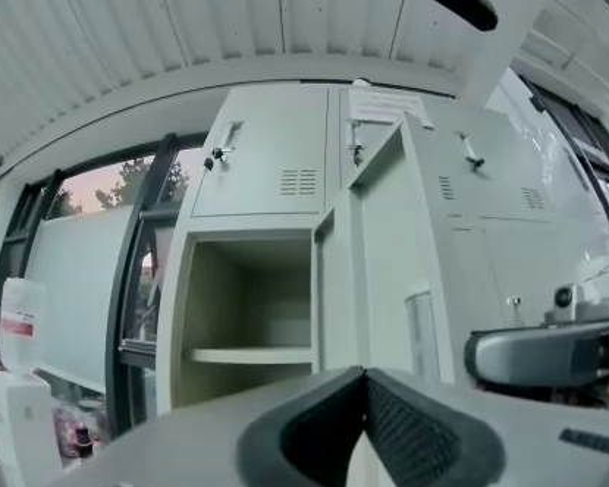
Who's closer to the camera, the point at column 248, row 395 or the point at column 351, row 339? the point at column 248, row 395
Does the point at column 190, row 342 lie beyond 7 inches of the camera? yep
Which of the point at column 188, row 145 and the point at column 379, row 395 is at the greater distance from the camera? the point at column 188, row 145
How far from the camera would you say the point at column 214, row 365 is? approx. 18.4 inches
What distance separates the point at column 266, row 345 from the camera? approx. 27.5 inches
